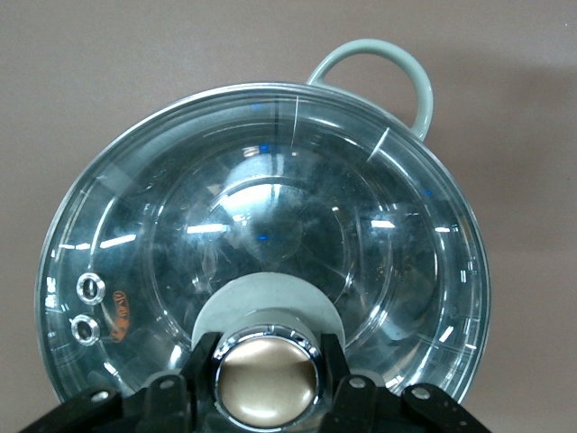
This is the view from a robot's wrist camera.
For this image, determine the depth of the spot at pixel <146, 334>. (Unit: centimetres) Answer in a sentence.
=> From where the picture was taken, the spot at pixel <146, 334> is about 21.2 cm away.
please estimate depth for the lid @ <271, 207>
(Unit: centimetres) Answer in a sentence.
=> The lid @ <271, 207> lies at roughly 21.6 cm from the camera.
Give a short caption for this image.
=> Gripper at a glass pot lid
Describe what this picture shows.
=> A pot with a clear glass lid and a pale green handle sits on a plain brownish surface, with a black gripper at the lid's shiny round knob.
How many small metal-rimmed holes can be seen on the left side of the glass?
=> There are two small metal-rimmed holes.
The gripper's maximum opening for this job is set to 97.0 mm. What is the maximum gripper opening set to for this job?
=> The maximum gripper opening is set to 97.0 mm.
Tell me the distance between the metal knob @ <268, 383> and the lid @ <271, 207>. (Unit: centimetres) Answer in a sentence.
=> The straight-line distance between the metal knob @ <268, 383> and the lid @ <271, 207> is 10.8 cm.
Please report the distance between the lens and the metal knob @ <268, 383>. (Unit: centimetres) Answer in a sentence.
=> The metal knob @ <268, 383> lies at roughly 13.4 cm from the camera.
